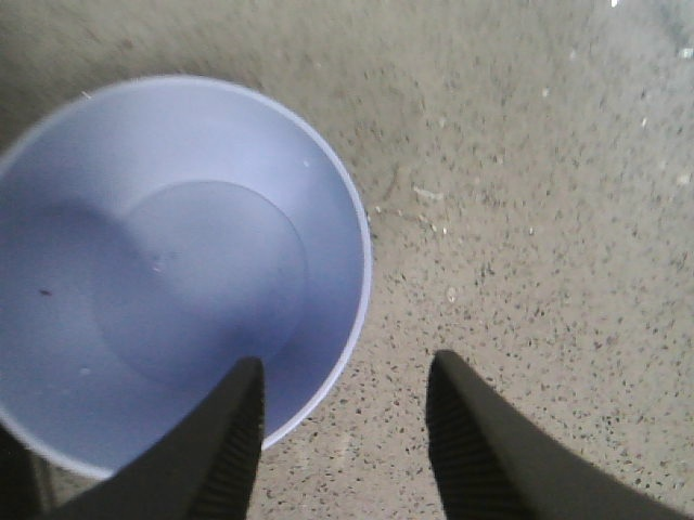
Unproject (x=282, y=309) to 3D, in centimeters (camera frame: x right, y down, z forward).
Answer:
(-3.3, 2.9, 25.7)

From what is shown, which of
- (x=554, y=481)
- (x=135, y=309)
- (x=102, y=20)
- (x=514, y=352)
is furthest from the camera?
(x=102, y=20)

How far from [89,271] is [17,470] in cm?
9.5

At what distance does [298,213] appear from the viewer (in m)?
0.253

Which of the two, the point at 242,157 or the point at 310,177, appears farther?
the point at 242,157

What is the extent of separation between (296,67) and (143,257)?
0.430ft

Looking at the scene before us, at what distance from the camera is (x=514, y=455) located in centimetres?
7.5

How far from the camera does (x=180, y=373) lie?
9.59 inches

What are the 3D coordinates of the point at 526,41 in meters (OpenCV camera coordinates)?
(0.101, -0.119, 0.307)

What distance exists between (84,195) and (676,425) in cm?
30.5

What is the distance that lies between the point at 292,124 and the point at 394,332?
11.7cm

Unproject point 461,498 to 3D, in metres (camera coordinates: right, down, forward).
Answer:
(0.019, 0.044, 0.093)

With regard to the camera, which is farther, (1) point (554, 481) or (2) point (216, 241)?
(2) point (216, 241)

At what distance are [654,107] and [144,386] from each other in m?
0.305

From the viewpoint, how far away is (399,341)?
0.269 m

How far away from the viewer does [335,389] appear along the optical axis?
26.3 cm

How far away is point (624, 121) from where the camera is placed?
0.300 meters

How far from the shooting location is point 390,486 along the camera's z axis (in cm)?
25.5

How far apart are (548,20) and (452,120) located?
8.7 centimetres

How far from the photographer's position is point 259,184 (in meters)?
0.263

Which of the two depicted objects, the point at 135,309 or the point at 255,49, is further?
the point at 255,49

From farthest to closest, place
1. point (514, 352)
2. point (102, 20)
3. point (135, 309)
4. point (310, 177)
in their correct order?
point (102, 20) → point (514, 352) → point (135, 309) → point (310, 177)

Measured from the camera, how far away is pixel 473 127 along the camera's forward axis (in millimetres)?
294
